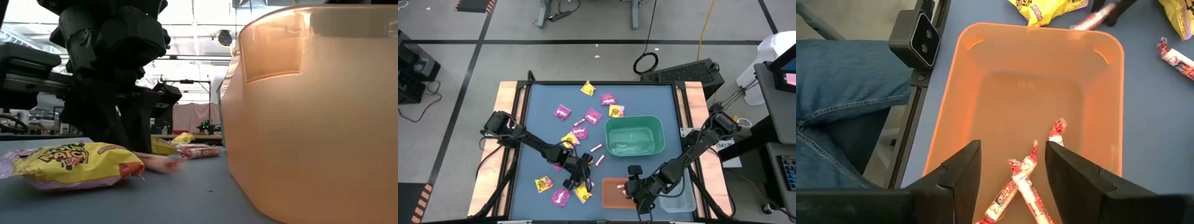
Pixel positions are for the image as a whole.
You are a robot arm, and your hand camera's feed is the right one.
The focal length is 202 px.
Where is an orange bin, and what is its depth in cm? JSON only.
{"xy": [1038, 93], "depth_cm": 21.1}
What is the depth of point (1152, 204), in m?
0.043
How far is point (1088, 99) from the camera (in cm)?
19.9
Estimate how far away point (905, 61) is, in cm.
21.2
